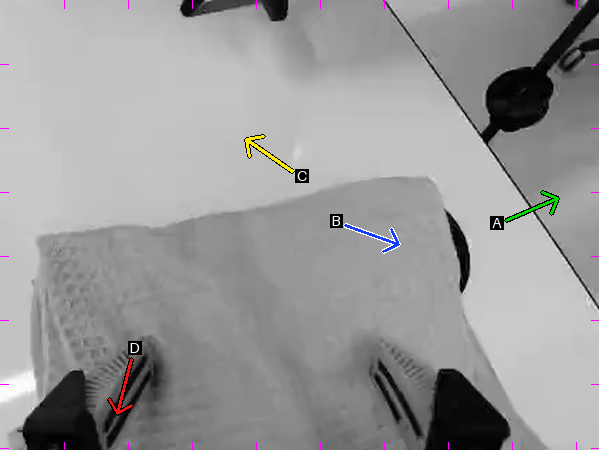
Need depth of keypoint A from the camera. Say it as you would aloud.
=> One hundred twenty-four centimetres.
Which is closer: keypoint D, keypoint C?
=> Keypoint D.
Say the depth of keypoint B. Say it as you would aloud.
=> Twenty-one centimetres.
